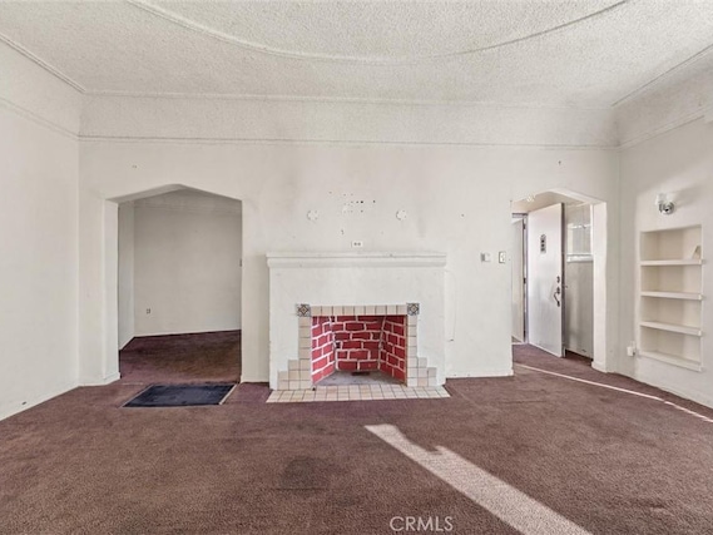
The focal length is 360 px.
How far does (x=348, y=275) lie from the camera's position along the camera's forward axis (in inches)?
142

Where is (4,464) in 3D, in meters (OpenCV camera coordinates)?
(-2.16, 1.21, 2.26)

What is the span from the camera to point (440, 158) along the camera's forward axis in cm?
386

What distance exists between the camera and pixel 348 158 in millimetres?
3818

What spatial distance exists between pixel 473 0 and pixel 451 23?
0.23 meters

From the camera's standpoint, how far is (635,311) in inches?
147

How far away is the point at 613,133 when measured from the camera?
3.88 m

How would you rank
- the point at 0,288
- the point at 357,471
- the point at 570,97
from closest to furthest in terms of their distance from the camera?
1. the point at 357,471
2. the point at 0,288
3. the point at 570,97

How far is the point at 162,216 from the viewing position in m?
6.46

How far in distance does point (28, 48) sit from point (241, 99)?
1590 mm

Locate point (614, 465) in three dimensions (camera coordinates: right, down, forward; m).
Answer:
(1.56, 1.20, 2.12)

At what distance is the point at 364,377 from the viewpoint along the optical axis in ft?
12.4

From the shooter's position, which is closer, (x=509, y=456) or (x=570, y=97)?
(x=509, y=456)

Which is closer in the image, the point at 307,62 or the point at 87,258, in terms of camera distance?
the point at 307,62

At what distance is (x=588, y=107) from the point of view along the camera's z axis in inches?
146

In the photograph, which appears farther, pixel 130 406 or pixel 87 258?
pixel 87 258

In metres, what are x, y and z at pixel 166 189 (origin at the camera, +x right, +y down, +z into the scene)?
(-2.08, -0.85, 3.97)

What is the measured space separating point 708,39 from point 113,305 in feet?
18.8

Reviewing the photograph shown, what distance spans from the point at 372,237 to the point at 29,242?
3077mm

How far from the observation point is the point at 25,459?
2.32 m

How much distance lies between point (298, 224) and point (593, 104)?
3321 mm

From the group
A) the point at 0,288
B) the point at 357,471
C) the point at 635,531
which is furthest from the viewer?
the point at 0,288

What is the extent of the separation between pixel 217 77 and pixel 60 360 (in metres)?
3.06
